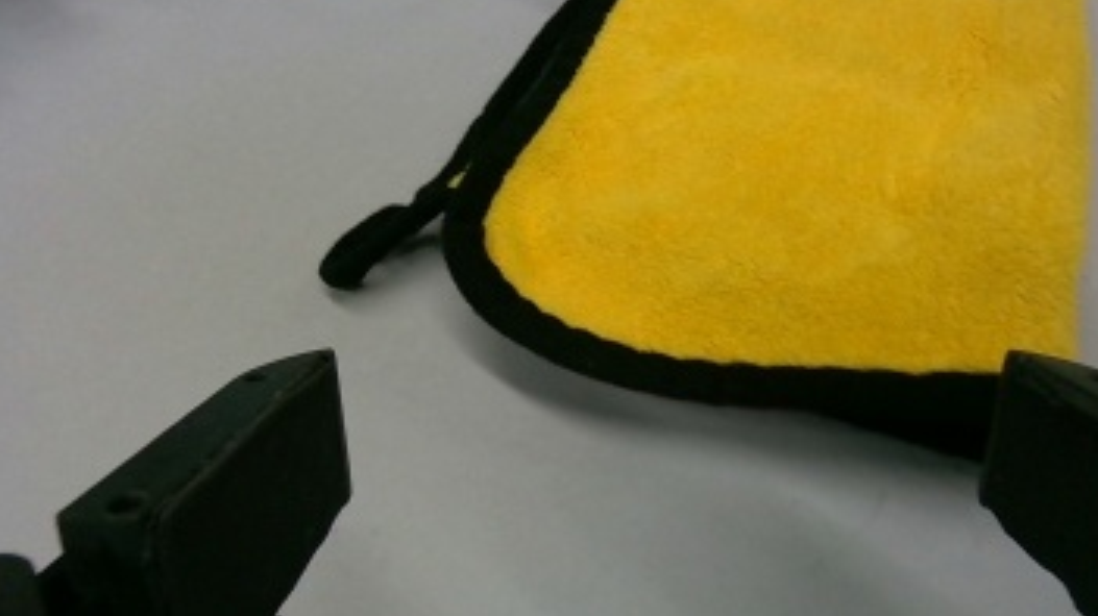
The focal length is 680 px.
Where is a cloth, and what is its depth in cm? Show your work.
Location: (811, 173)
Edge pixels: (408, 206), (1087, 206)
Size in pixels = 1087 - 408 = 679 px
True size ≈ 16.5 cm
Distance = focal length × true size / size in pixels = 680 × 16.5 / 679 = 16.5 cm
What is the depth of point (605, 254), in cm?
16.7
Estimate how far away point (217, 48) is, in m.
0.281
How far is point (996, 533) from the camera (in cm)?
13.2
